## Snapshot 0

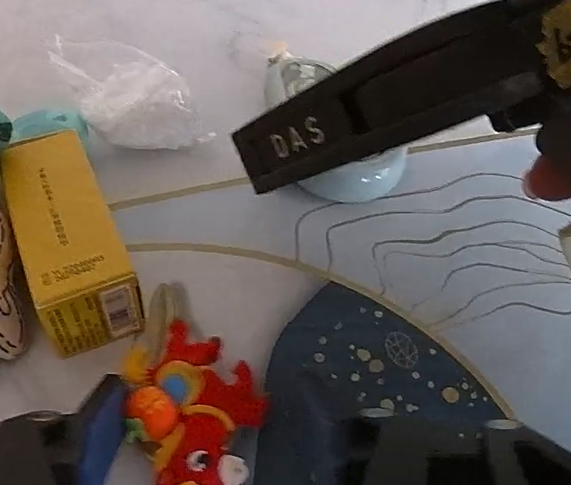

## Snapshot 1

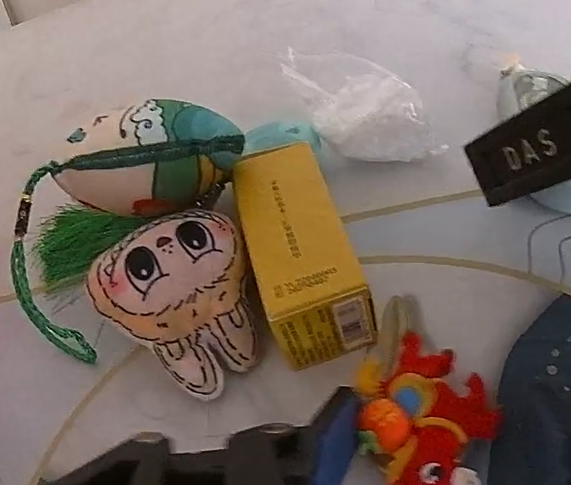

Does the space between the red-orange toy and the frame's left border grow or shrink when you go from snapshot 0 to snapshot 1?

Grow.

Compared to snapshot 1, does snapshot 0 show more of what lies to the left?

No.

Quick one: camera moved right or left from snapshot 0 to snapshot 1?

Left.

